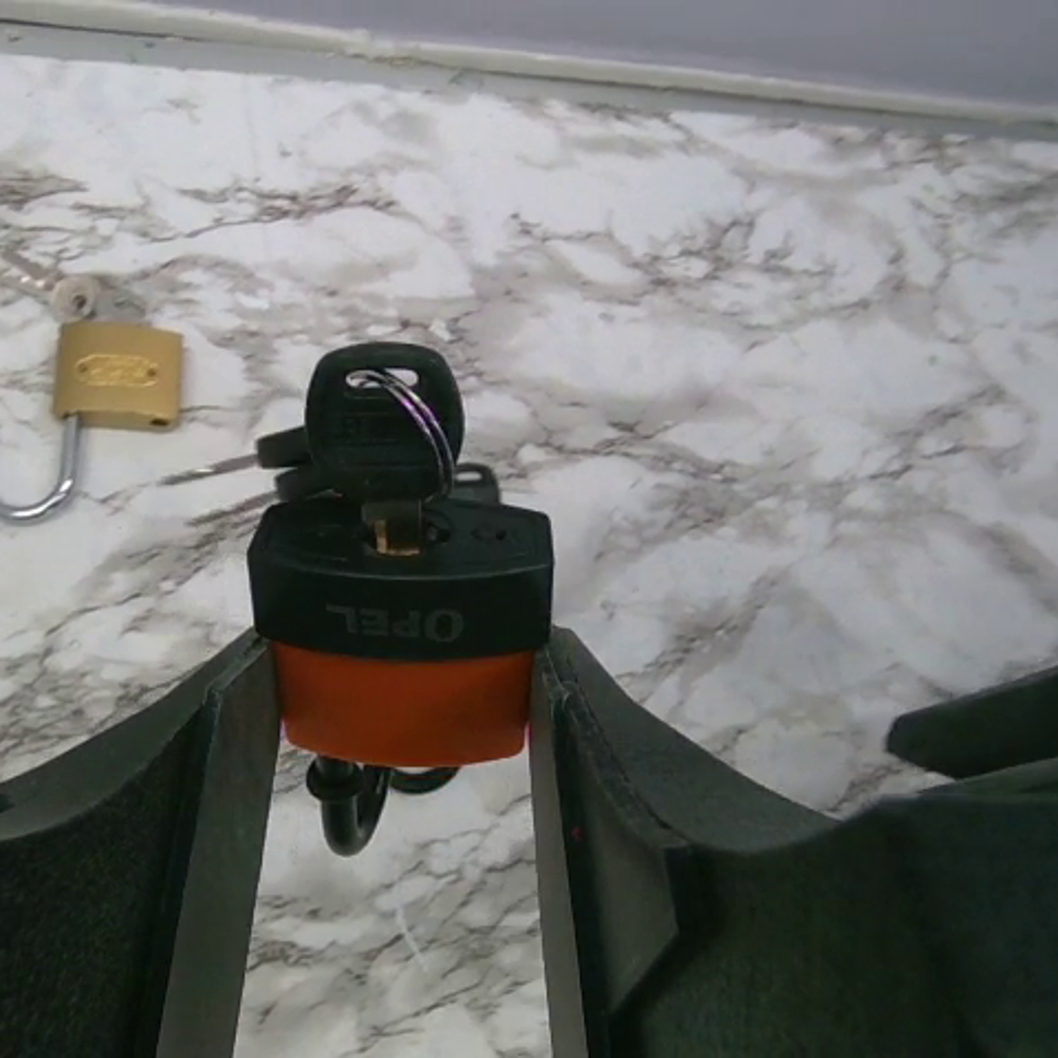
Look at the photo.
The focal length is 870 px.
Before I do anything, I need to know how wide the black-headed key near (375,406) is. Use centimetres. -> I'd say 2.1 centimetres.
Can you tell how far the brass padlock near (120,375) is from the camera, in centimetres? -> About 34.1 centimetres from the camera.
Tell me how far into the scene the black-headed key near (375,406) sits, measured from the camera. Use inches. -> 4.8 inches or so.
